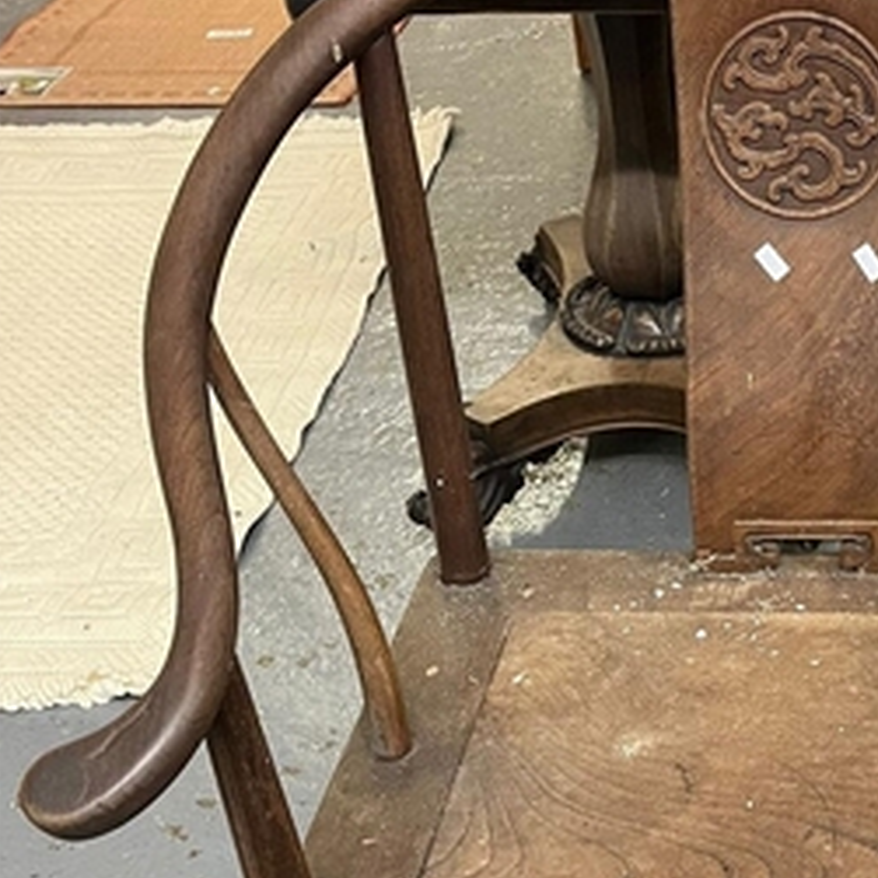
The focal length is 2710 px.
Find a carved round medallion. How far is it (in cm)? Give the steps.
Location: (799, 113)
Opposite edges: (788, 15), (813, 215)
Span in the image = sqrt((813 - 788)^2 + (215 - 15)^2) = 202 px
True span ≈ 10.5 cm
Distance = focal length * true span / span in the image = 2710 * 10.5 / 202 = 140.9 cm
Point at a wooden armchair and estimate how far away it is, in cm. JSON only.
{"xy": [778, 673], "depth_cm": 145.9}
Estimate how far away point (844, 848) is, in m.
1.344
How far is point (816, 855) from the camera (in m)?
1.342
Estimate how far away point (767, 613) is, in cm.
149.9
